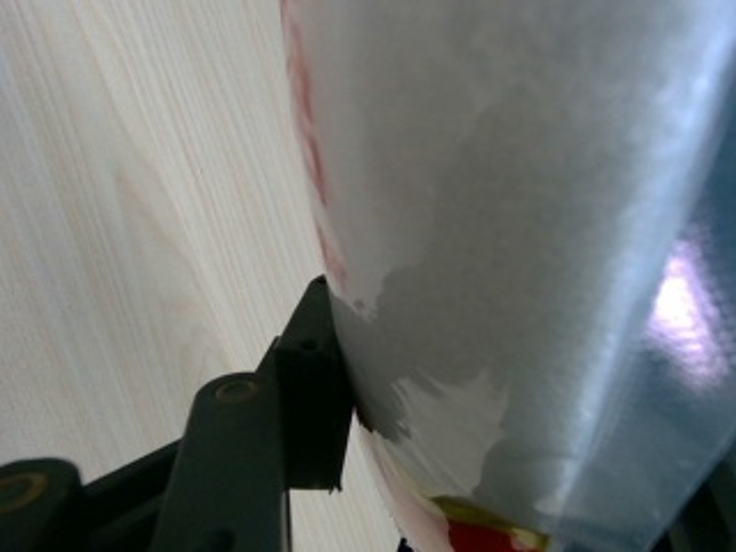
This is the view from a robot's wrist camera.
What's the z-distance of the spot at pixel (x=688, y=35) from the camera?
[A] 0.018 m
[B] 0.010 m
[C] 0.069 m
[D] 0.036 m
D
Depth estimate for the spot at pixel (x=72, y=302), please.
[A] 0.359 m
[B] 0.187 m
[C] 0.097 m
B
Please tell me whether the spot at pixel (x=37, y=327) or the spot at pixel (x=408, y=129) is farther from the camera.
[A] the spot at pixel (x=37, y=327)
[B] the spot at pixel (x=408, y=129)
A
